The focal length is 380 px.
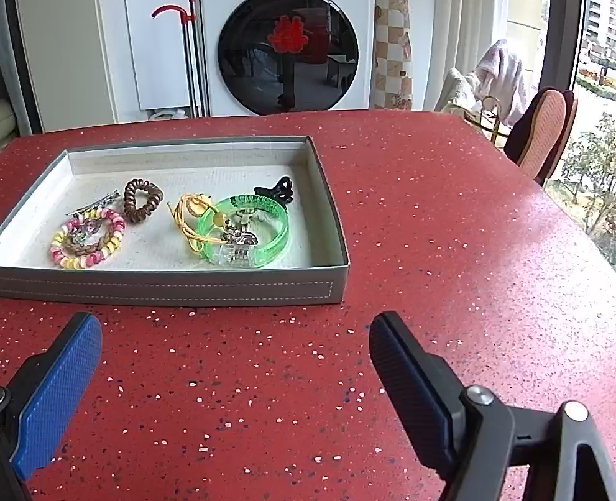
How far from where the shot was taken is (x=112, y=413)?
190mm

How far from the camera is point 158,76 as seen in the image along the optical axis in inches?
46.71

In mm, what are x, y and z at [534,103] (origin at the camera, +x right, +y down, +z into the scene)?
(534, -308, 713)

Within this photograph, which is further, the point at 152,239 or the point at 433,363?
the point at 152,239

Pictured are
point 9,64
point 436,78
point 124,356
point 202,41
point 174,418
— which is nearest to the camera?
point 174,418

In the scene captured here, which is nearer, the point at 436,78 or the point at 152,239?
the point at 152,239

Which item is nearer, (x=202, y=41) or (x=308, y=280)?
(x=308, y=280)

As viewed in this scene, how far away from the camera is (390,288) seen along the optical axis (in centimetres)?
28.9

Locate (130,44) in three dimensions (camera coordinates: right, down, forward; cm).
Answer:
(-59.4, -71.9, 108.5)

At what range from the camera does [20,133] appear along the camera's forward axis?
0.940 m

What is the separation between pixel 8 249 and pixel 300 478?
0.299 m

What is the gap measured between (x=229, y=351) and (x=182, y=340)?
3.2 centimetres

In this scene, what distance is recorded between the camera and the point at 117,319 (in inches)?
9.62

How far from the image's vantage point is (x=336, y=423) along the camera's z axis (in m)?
0.203

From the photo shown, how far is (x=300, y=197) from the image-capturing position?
368 millimetres

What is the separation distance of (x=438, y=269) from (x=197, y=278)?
0.631 ft

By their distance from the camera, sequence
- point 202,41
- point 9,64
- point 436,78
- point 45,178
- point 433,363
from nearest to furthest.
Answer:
point 433,363
point 45,178
point 9,64
point 202,41
point 436,78

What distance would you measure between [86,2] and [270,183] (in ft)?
2.797

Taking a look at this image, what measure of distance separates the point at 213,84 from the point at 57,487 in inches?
50.98

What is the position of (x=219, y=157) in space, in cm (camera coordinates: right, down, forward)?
(-9.7, -10.2, 40.4)

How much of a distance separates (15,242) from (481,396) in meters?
0.365

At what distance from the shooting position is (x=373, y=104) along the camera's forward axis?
1.421 meters

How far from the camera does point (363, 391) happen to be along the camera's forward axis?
0.221 metres
